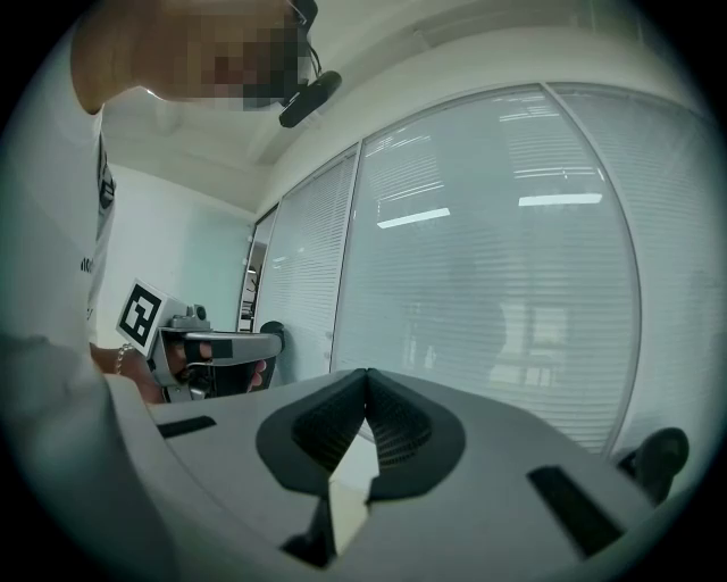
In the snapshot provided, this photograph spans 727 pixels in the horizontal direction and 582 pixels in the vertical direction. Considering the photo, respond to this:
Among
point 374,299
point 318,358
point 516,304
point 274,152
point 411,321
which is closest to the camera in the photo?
point 516,304

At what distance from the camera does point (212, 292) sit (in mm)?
1742

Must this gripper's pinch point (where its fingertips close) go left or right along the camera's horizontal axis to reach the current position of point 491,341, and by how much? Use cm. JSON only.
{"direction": "right", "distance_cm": 35.2}

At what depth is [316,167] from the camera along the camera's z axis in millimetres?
1164

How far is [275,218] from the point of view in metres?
1.48

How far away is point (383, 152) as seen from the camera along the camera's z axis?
767 mm

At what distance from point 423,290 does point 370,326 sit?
0.24m

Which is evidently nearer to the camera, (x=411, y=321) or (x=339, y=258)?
(x=411, y=321)

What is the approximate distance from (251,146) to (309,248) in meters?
2.22

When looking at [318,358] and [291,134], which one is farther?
[291,134]

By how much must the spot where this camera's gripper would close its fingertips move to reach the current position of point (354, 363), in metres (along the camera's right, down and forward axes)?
(-0.034, 0.249, 0.562)

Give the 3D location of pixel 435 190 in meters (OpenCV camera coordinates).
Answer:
(0.263, -0.367, 0.564)

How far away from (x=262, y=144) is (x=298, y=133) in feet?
1.62

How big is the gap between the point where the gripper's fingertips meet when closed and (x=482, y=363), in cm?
47.1

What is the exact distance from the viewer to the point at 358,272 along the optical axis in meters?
0.73

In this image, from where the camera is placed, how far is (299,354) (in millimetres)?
896

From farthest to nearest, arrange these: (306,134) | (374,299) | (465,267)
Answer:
(306,134), (374,299), (465,267)

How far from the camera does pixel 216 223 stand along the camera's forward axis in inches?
67.56

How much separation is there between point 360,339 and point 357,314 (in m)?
0.10

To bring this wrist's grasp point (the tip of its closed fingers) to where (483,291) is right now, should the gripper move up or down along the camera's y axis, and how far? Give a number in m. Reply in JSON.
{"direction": "up", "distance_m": 0.046}

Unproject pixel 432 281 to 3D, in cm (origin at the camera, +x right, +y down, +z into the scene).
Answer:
(21.6, -2.5, 53.3)

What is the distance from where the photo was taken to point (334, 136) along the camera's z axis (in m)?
1.11

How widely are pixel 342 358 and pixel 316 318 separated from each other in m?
0.25

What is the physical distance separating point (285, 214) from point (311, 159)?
1.765 feet

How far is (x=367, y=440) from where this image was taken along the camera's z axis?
1.721 feet

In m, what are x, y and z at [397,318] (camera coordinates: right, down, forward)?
(0.112, 0.104, 0.590)

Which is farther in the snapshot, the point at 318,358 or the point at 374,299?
the point at 318,358
